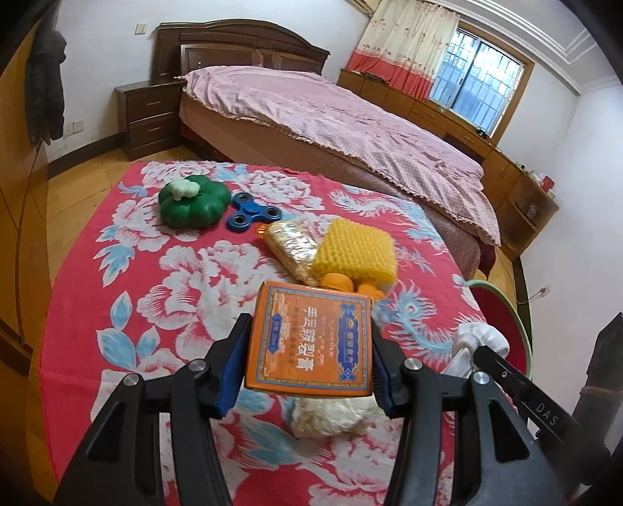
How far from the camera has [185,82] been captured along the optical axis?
110.3 centimetres

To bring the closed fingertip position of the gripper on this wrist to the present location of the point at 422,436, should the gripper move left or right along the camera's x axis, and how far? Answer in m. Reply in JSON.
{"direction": "right", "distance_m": 0.031}

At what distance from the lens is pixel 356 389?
0.277ft

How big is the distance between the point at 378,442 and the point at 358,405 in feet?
0.212

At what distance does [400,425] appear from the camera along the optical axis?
165 millimetres

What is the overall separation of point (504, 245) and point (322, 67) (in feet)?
9.536

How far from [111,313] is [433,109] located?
3308 millimetres

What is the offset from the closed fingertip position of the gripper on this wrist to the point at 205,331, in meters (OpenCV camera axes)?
(-0.088, 0.027, 0.053)

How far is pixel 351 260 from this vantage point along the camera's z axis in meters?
0.229

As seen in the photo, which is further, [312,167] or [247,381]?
[312,167]

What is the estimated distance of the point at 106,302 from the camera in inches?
6.42

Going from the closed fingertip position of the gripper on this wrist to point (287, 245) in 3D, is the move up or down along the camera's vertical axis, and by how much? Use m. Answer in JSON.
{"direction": "up", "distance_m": 0.047}

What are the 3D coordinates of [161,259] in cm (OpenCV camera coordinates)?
(-15.3, 0.1, 21.6)

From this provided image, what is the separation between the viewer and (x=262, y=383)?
0.268 feet

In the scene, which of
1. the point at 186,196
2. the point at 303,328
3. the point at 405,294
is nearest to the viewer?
the point at 303,328

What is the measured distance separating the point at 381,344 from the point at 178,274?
0.650ft

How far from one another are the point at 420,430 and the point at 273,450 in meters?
0.139

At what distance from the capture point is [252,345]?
0.089 meters

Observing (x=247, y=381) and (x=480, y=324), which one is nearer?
(x=247, y=381)

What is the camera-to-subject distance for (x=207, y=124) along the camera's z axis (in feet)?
3.719

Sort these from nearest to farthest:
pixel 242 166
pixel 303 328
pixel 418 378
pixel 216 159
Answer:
pixel 418 378 < pixel 303 328 < pixel 242 166 < pixel 216 159

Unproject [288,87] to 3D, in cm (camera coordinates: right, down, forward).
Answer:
(-15.0, -124.6, 142.6)

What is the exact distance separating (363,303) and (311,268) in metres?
0.132

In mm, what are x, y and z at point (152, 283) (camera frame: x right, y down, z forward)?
(-151, 25, 195)

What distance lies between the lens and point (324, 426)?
128mm

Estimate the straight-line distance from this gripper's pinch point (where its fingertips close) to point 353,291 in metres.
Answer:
0.095
